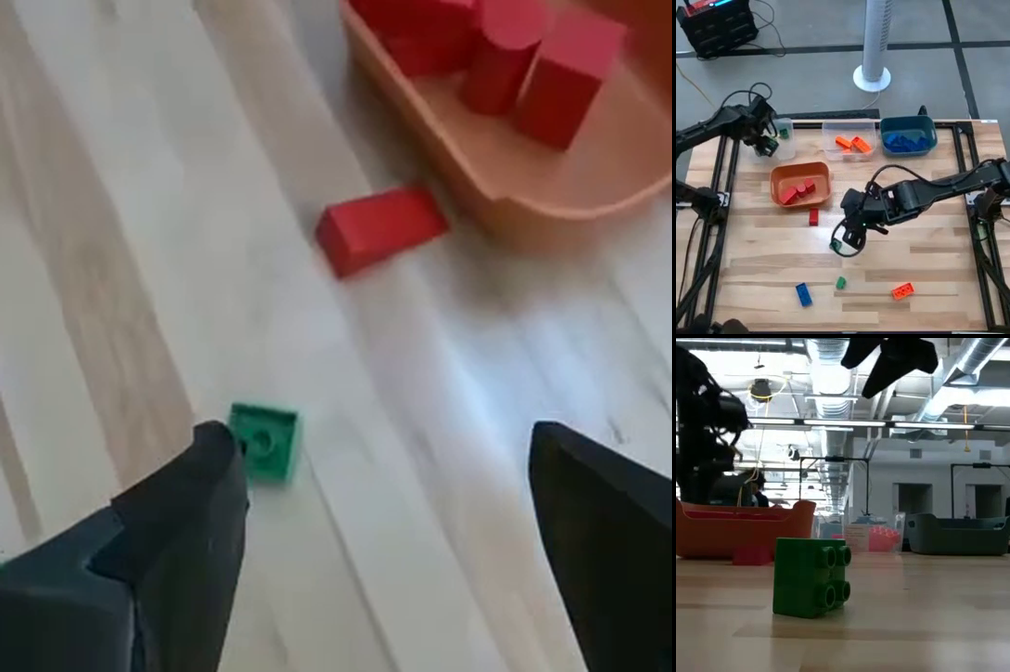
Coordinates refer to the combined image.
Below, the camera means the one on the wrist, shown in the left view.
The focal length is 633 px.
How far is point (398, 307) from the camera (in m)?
0.321
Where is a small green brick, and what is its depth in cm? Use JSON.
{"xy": [262, 441], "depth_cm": 29.8}
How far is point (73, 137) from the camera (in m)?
0.361
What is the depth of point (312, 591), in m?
0.292
